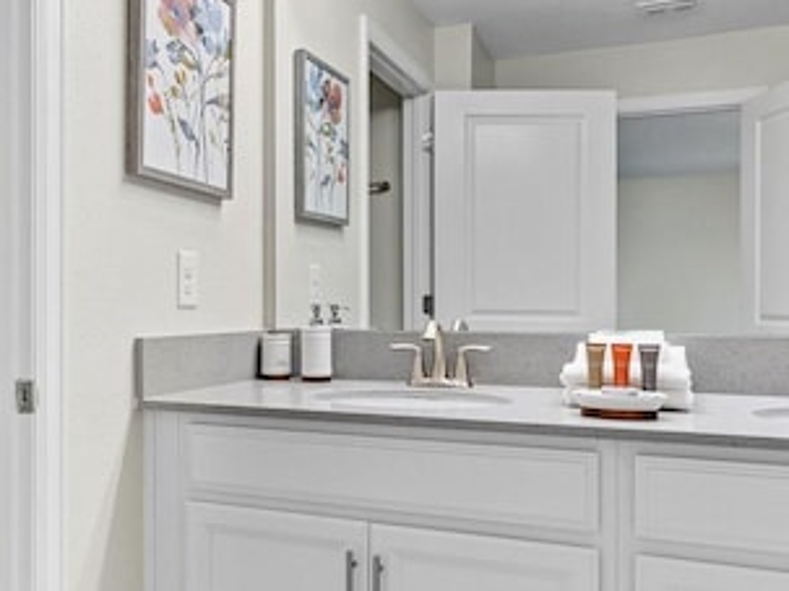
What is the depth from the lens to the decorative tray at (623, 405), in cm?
137.9
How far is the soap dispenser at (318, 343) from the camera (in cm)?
197.4
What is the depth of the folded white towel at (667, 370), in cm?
149.7
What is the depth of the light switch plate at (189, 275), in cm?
178.1
